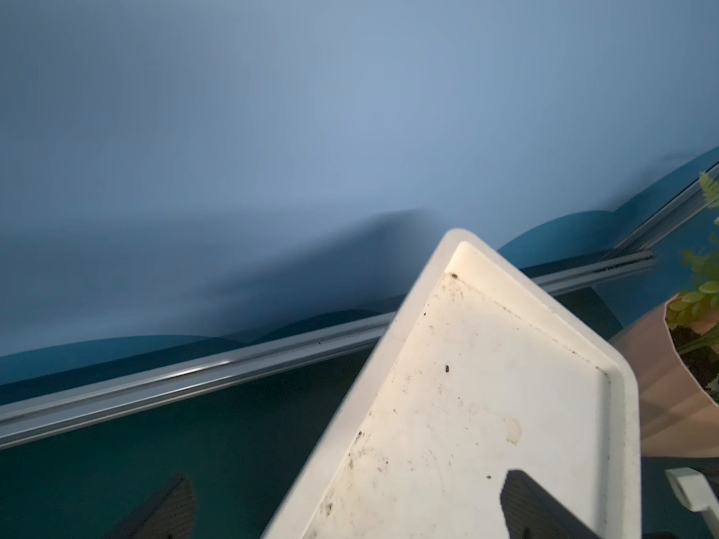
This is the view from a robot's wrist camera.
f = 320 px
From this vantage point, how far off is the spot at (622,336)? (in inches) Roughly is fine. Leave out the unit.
19
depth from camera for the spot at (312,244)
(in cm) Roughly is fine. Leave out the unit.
34
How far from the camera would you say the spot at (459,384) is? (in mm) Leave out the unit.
225
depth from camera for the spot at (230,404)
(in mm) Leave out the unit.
389
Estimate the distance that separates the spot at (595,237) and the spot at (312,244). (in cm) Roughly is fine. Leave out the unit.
61
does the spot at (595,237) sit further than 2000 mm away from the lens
Nope
